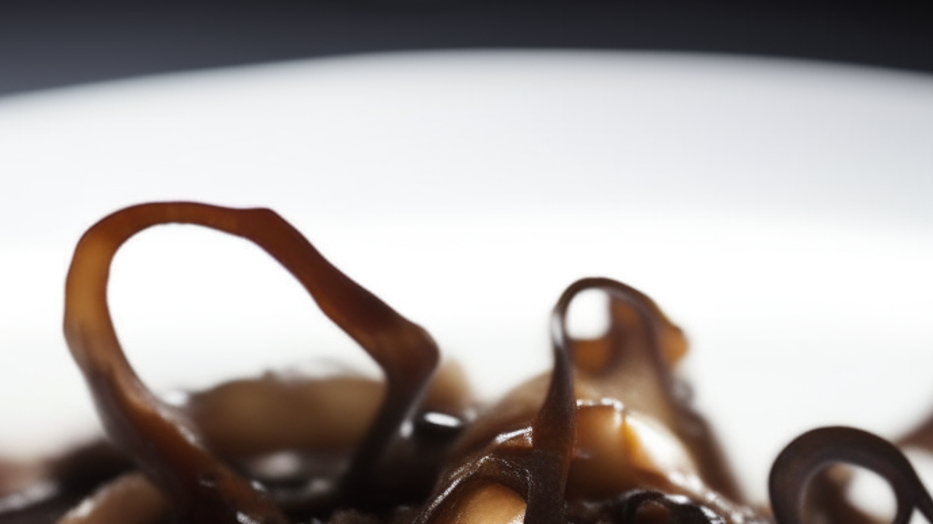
Measured side to side, is the curled squid ribbon at [178, 429] larger than 90 mm? Write 1 for yes and 0 for no.
0

Along the viewing direction, how far away is the curled squid ribbon at [178, 429] in mm? A rough figure will do. Number only.
281

